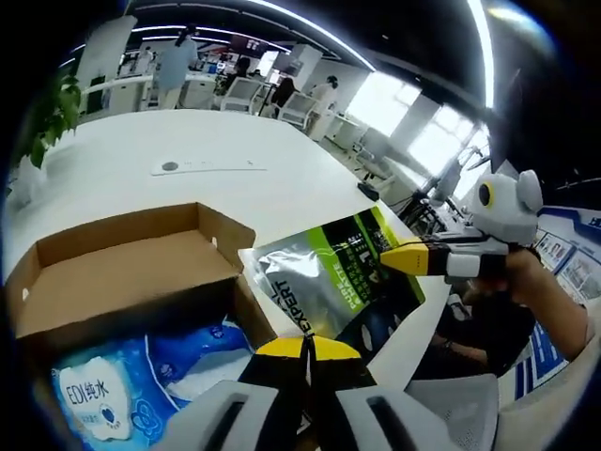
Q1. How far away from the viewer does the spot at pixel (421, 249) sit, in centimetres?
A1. 15.4 cm.

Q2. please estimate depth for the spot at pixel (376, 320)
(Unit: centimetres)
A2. 16.6 cm.

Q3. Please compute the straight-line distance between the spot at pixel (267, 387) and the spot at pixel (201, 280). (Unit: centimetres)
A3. 11.4 cm.

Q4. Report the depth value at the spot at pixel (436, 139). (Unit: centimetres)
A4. 322.2 cm.

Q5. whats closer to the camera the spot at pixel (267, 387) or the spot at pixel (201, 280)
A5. The spot at pixel (267, 387).

